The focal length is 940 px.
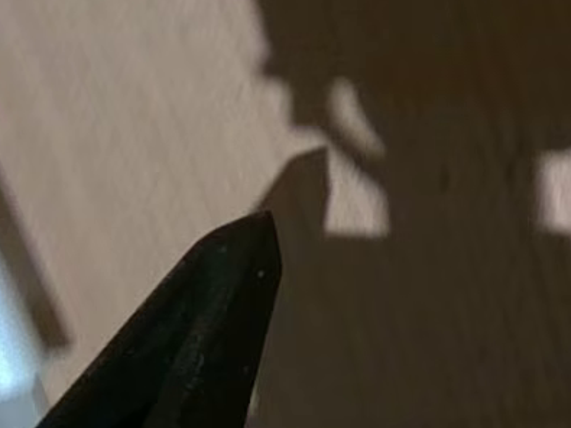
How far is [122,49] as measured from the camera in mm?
240

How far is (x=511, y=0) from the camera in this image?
0.189 meters

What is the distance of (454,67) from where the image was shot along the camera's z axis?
198 millimetres

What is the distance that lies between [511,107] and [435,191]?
0.026 metres

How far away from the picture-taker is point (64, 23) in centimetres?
24.6

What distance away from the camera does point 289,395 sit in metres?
0.239

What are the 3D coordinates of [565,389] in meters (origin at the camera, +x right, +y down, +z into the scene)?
(0.062, 0.039, 0.202)

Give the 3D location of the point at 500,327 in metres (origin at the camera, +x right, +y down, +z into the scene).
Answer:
(0.048, 0.025, 0.207)

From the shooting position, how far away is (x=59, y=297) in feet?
0.876

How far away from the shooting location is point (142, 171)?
0.245 meters

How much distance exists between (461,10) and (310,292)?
0.076 meters

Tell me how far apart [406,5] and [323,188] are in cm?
4.6

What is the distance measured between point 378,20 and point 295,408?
0.319 feet

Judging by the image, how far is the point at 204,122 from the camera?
9.17 inches

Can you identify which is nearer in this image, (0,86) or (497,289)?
(497,289)

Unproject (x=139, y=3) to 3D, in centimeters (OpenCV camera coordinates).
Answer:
(-3.1, -4.8, 23.4)

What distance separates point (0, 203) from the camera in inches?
10.58

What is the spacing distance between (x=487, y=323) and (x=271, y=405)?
0.064 meters

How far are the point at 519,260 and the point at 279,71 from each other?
2.68 inches
